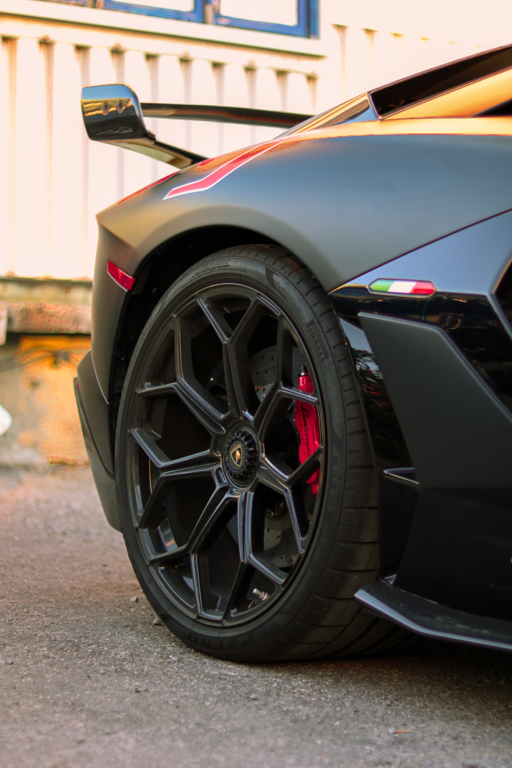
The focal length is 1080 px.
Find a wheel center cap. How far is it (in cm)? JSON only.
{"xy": [240, 454], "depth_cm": 187.5}
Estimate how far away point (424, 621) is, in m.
1.59
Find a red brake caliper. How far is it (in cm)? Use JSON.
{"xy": [307, 428], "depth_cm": 184.2}
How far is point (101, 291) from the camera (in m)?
2.21
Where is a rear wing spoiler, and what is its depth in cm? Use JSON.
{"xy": [132, 130], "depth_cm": 206.2}
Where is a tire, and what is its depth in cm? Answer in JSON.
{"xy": [263, 500], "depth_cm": 187.7}
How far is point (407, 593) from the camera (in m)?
1.64
